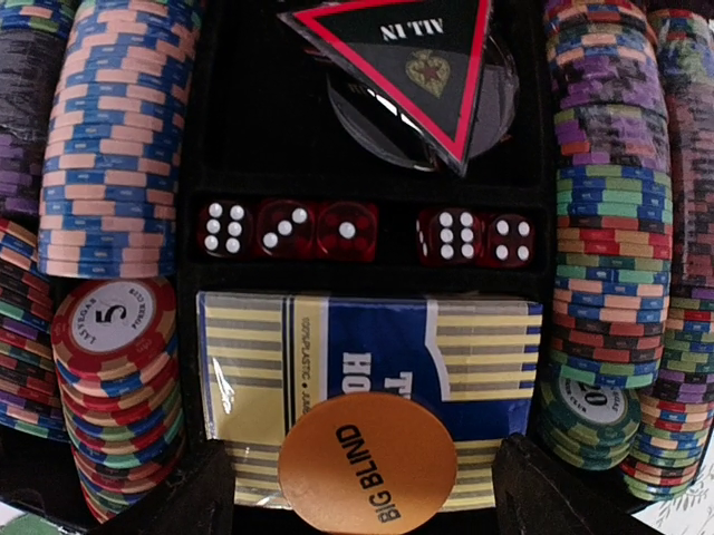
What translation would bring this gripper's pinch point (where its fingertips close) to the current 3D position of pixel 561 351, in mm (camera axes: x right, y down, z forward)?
(56, -28, 2)

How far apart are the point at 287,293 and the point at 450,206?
0.05m

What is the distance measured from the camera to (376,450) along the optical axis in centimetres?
9.0

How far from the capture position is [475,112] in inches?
3.68

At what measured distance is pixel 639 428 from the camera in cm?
9.9

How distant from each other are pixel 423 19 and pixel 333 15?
0.083ft

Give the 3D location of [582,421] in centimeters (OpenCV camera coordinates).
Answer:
(6.5, 4.6, 9.1)

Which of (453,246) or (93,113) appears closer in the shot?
(93,113)

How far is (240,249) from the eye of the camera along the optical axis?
0.10 meters

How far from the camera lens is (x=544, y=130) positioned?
0.10 metres

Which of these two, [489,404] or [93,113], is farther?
[489,404]

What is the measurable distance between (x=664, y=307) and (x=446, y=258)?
6.5cm

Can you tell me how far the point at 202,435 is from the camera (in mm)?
93

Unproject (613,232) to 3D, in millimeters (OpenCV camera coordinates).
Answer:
(65, -9, 83)

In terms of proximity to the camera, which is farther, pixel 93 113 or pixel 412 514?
pixel 412 514

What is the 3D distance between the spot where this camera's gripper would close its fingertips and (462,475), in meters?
0.03

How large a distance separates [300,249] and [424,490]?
0.07m

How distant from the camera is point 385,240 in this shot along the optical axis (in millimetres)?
111

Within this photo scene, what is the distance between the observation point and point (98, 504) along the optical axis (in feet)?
0.26

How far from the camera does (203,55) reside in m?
0.09

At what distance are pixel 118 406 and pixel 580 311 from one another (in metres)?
0.12

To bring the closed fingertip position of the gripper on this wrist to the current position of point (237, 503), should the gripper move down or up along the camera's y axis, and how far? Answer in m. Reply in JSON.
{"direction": "down", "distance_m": 0.017}

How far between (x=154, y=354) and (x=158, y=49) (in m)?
0.07

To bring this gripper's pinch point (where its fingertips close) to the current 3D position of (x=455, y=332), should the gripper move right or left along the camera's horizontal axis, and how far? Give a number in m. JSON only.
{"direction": "right", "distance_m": 0.023}

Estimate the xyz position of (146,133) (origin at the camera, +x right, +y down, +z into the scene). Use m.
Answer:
(-0.049, -0.031, 0.075)
